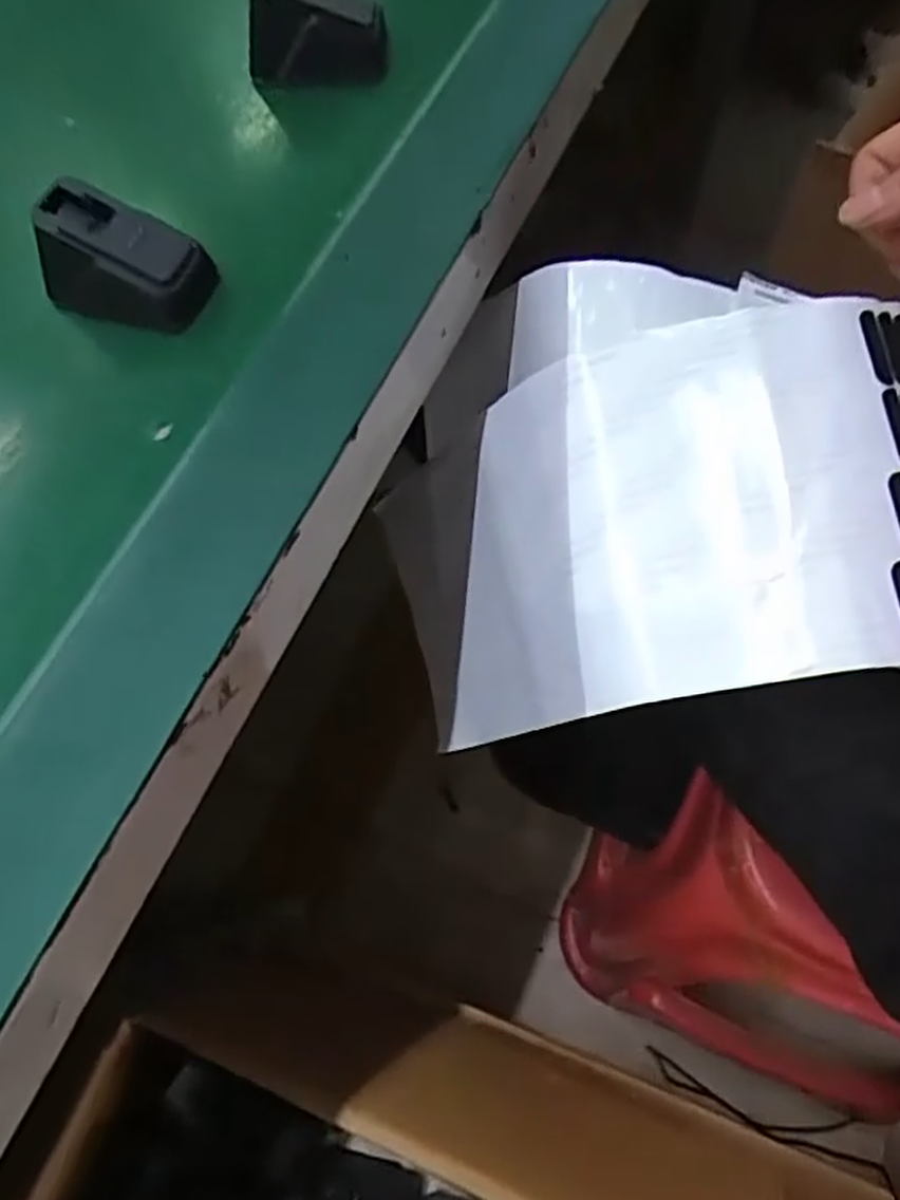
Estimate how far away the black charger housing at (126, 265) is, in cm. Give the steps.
Edges: (32, 211), (211, 298)
True size ≈ 8.5 cm
Size in pixels = √((211 − 32)² + (298 − 211)²) = 199 px
Focal length ≈ 820 px
Depth = focal length × true size ÷ size in pixels = 820 × 8.5 ÷ 199 = 35.0 cm
